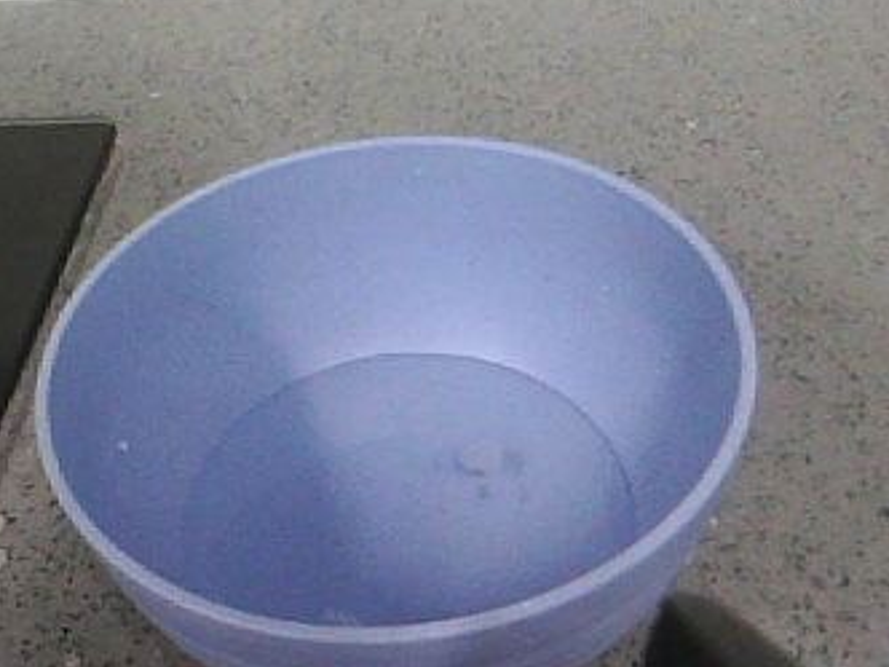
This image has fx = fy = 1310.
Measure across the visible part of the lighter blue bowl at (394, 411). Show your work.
True size ≈ 13.8 cm
Opposite edges: (38, 427), (745, 427)
Apparent size = 745 − 38 = 707 px
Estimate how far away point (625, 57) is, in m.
0.481
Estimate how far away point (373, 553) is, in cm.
31.5
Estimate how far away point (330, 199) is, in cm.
33.0
